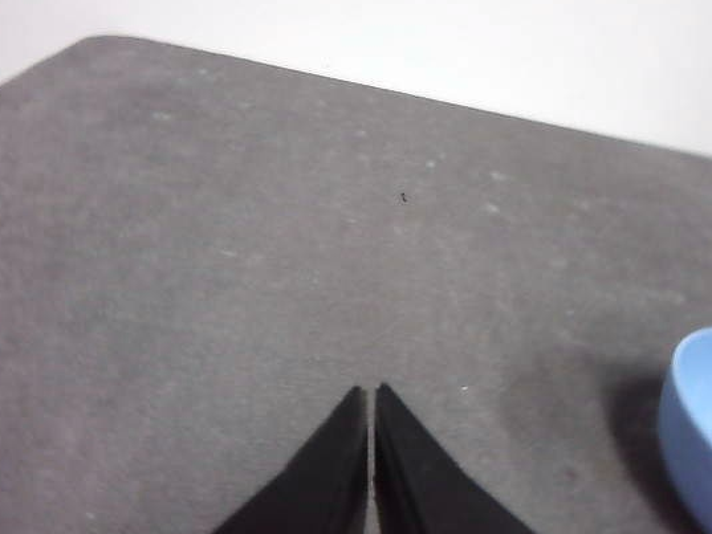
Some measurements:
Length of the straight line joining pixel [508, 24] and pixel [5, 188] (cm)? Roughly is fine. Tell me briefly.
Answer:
distance from pixel [508, 24] to pixel [5, 188] is roughly 52cm
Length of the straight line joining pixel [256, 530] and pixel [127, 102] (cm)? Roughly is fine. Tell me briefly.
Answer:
distance from pixel [256, 530] to pixel [127, 102] is roughly 51cm
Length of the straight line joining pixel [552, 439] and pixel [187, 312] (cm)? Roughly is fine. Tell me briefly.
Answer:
distance from pixel [552, 439] to pixel [187, 312] is roughly 19cm
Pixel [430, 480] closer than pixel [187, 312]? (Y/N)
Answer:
Y
